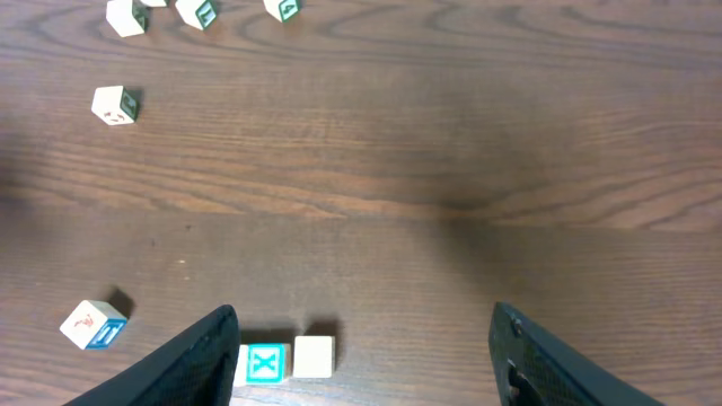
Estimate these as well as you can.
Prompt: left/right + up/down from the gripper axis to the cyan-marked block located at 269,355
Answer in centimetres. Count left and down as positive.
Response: (7.3, 16.5)

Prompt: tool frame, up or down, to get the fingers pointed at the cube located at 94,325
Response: down

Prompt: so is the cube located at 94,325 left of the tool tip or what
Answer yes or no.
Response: Yes.

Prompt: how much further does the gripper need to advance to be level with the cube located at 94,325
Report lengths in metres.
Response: 0.166

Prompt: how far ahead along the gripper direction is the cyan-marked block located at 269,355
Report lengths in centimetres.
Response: 14.4

